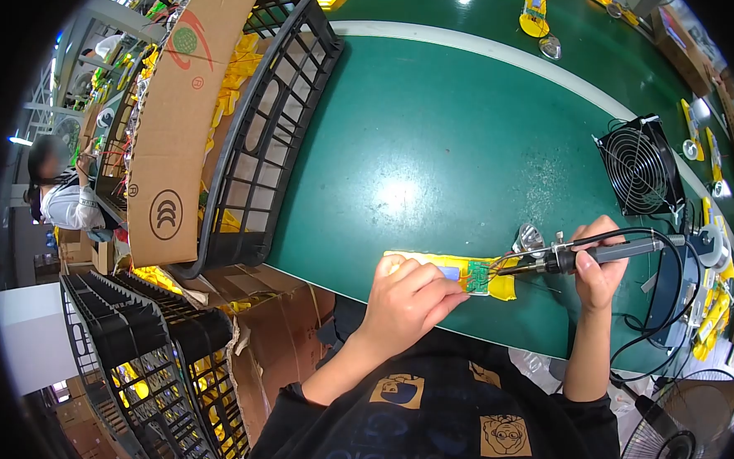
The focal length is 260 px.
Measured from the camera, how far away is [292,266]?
0.355 metres

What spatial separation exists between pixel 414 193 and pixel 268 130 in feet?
0.647

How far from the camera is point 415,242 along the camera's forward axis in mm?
312

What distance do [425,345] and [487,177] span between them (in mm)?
267

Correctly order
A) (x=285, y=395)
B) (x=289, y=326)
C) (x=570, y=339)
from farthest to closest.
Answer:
(x=289, y=326) → (x=285, y=395) → (x=570, y=339)

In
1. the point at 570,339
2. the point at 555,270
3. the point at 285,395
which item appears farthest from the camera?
the point at 285,395

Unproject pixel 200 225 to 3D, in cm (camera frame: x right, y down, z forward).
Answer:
(-17.7, -0.9, 22.9)

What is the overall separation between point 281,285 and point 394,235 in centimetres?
44.1

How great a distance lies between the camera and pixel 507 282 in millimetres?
275

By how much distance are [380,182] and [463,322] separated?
21.0 cm

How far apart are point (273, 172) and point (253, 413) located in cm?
42.8

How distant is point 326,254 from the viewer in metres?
0.341

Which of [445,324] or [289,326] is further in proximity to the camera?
[289,326]

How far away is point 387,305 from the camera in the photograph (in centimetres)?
23.9

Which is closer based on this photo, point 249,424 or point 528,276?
point 528,276

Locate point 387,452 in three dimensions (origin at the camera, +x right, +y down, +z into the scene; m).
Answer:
(0.015, 0.202, 0.165)

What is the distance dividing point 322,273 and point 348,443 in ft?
0.733

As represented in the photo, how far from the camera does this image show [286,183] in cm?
34.5

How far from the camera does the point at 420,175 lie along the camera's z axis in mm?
311

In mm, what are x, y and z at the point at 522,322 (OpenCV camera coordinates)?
(202, 117, 270)

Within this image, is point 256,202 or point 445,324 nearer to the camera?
point 445,324

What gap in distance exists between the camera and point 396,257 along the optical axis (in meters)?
0.279

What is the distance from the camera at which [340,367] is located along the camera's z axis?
278mm
